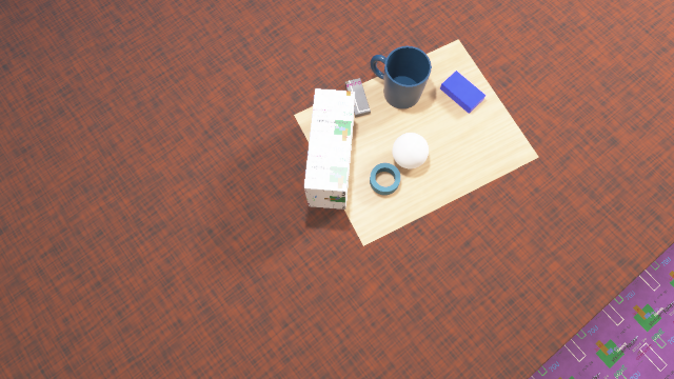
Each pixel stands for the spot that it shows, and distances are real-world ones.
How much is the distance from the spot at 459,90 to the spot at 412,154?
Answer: 6 inches
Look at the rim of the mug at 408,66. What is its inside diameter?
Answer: 3 inches
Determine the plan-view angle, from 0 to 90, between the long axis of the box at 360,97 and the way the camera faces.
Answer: 12°
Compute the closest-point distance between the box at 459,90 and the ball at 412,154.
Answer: 4 inches
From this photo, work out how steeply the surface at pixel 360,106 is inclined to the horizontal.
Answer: 1°
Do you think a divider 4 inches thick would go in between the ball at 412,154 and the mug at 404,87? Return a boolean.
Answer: false
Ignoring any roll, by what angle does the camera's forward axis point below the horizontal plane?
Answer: 72°
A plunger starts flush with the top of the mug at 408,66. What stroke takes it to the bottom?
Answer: 3 inches
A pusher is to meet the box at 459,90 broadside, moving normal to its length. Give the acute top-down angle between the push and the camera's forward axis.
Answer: 46°
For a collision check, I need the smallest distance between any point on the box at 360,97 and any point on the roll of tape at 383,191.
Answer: 4 inches
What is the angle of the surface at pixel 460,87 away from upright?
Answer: 90°
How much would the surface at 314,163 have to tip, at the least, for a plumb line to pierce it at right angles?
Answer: 0°
